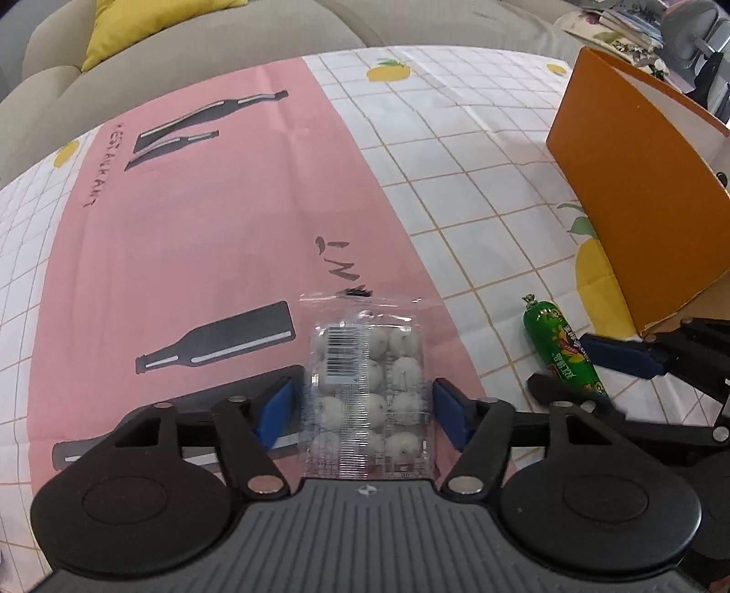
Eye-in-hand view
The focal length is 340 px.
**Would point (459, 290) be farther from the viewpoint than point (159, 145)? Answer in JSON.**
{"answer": false}

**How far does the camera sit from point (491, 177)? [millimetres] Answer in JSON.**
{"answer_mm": 243}

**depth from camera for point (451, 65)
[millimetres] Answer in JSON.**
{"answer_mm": 360}

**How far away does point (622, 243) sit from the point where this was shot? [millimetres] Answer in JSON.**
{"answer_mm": 193}

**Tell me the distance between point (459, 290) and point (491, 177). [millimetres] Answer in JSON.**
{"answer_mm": 114}

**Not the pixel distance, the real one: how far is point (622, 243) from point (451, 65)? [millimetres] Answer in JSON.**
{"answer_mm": 331}

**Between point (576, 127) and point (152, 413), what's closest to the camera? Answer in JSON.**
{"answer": "point (152, 413)"}

